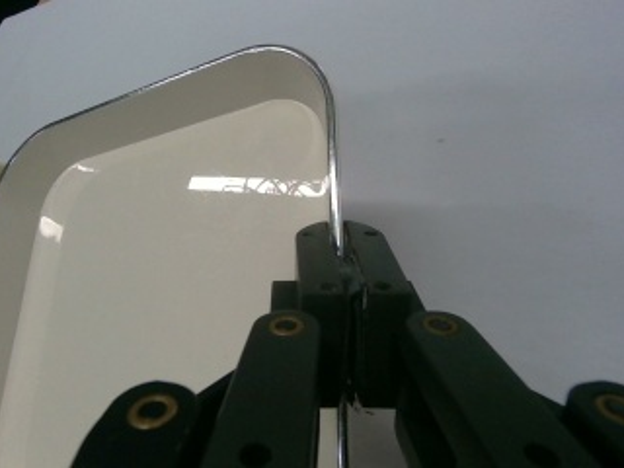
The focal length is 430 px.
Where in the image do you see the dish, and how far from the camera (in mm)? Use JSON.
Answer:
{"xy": [131, 272], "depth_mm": 188}

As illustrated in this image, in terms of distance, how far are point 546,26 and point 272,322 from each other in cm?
16.8

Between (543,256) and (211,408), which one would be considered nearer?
(211,408)

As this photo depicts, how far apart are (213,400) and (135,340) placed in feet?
0.42

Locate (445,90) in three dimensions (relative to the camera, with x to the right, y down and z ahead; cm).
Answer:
(5.5, -6.0, 17.7)

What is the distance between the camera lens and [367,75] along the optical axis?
20.1 centimetres

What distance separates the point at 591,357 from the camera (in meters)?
0.12

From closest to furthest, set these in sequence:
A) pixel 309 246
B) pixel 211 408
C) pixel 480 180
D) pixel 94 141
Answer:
pixel 211 408
pixel 309 246
pixel 480 180
pixel 94 141

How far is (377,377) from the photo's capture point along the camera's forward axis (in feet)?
0.25

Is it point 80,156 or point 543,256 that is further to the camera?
point 80,156

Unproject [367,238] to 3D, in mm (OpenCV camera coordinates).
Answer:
(13, 1, 101)

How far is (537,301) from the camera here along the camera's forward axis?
0.13m

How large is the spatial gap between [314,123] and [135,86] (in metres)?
0.20

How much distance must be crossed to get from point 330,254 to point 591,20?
0.486 ft

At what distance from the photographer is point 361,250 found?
9.3cm

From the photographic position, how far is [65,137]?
0.21 meters

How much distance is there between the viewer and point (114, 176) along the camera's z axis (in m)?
0.21

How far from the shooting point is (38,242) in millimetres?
218
